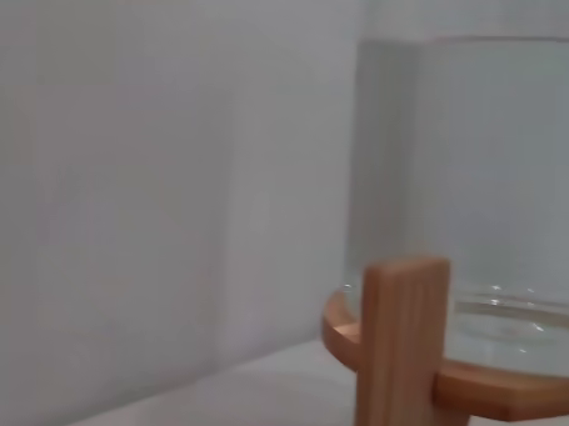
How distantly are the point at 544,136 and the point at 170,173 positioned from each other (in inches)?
10.63

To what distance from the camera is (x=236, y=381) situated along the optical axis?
51.1 centimetres

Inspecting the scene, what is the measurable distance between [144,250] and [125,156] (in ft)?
0.20

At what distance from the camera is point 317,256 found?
596 millimetres

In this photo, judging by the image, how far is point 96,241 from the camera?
1.471 ft

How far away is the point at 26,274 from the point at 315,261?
0.24m

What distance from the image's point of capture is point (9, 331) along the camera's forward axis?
41.8 centimetres

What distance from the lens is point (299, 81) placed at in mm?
549

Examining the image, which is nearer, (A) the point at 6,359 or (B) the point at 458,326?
(B) the point at 458,326

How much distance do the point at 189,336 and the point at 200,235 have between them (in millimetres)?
70

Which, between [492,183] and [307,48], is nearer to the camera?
[492,183]

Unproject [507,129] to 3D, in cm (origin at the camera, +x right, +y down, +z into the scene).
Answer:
(7.6, -2.9, 26.5)

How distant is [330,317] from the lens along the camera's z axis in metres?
0.32

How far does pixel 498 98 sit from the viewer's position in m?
0.27

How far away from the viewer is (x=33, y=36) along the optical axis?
0.40 meters

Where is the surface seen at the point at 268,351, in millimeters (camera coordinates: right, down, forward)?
(-12, 105, 573)

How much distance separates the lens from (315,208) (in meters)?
0.58

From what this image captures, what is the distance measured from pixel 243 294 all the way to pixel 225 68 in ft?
0.53

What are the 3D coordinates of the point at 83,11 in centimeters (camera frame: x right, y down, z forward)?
(-10.9, -11.0, 41.7)

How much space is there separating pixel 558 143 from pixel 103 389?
1.051 feet

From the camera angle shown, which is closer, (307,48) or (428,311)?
(428,311)
